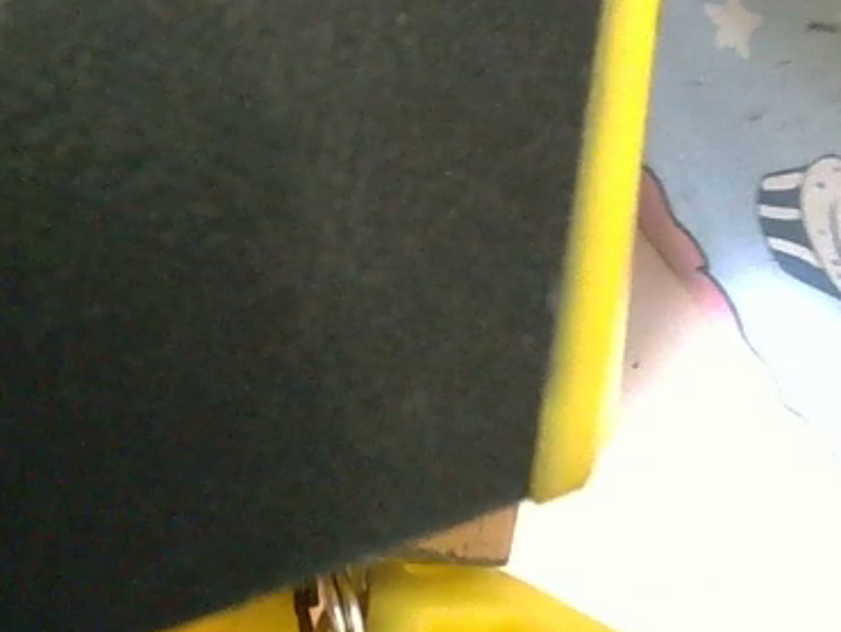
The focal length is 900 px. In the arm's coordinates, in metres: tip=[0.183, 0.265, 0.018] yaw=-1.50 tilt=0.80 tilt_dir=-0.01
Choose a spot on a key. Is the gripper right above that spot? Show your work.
Key: pixel (335, 596)
Where the gripper would land: (335, 567)
Offset right in the image: about -0.002 m
Offset up in the image: about -0.002 m
Image right, in the arm's axes = (cos(yaw), sin(yaw)) = (cos(-1.50), sin(-1.50)) = (0.071, -0.997)
Image up, in the arm's axes = (-sin(yaw), cos(yaw)) = (0.997, 0.071)
Move = offset right * image right + offset up * image up = -0.002 * (0.071, -0.997) + (-0.002) * (0.997, 0.071) = (-0.002, 0.002) m
New position = tip + move = (0.183, 0.265) + (-0.002, 0.002) = (0.181, 0.267) m
Distance to move = sqrt((-0.002)^2 + 0.002^2) = 0.003 m
Lined up (within 0.02 m)? 0.003 < 0.02, so yes
